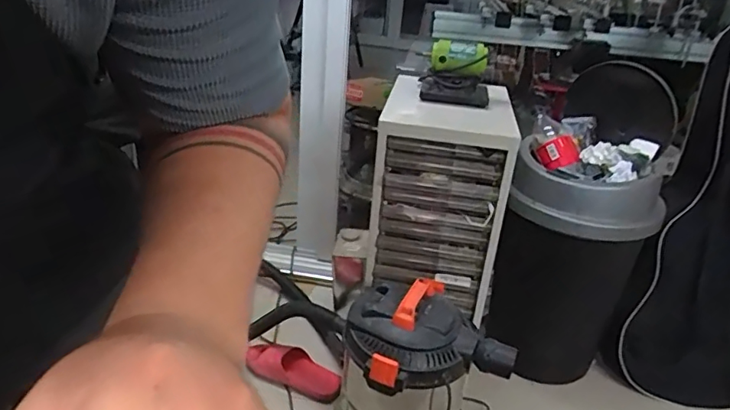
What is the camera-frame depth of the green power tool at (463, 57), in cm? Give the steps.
Edges: (430, 55), (487, 61)
Real size across the line of sight ≈ 13.6 cm
Size in pixels = √((487 - 430)² + (61 - 55)²) = 57 px
Focal length ≈ 540 px
Depth = focal length · real size / size in pixels = 540 · 13.6 / 57 = 128.8 cm
